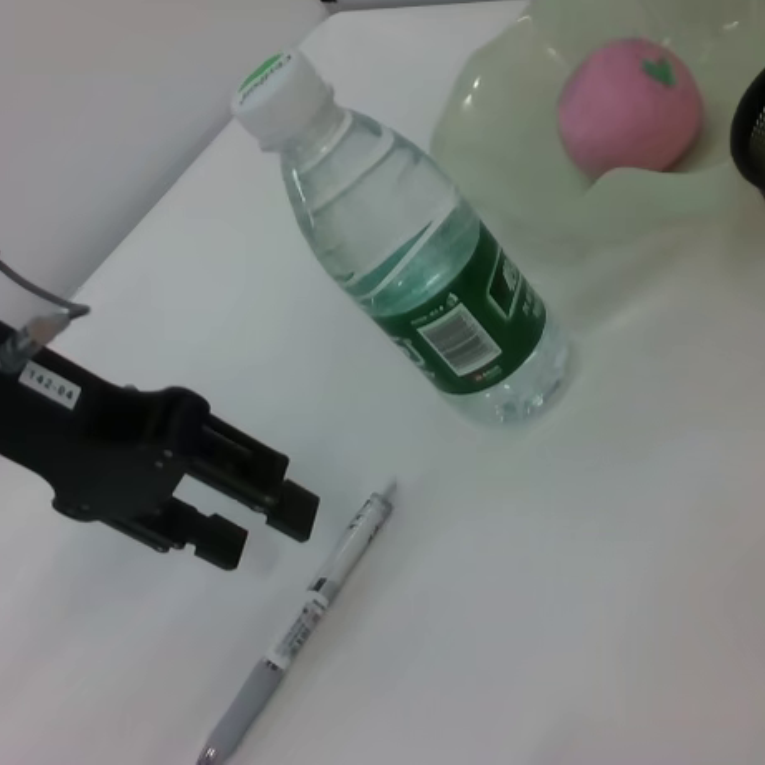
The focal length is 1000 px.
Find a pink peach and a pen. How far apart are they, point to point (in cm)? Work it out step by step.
Pink peach: at (631, 105), depth: about 44.5 cm
Pen: at (312, 606), depth: about 42.6 cm
Difference across the image: about 25.8 cm
Depth difference = 44.5 - 42.6 = 1.9 cm
Distance = sqrt(difference across the image^2 + depth difference^2) = sqrt(25.8^2 + 1.9^2) = 25.9 cm
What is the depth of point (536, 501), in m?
0.40
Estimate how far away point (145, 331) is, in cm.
73.0
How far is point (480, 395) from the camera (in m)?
0.42
